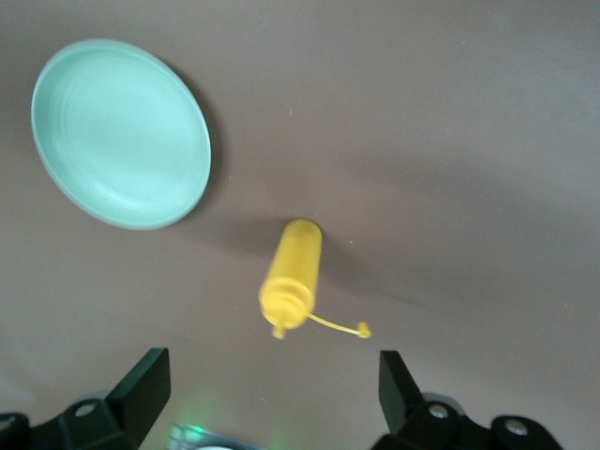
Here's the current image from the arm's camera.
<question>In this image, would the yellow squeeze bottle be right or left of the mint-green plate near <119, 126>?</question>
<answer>right</answer>
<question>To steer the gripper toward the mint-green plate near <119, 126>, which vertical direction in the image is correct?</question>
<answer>up</answer>
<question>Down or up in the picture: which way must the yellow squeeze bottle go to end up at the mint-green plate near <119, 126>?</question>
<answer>up</answer>
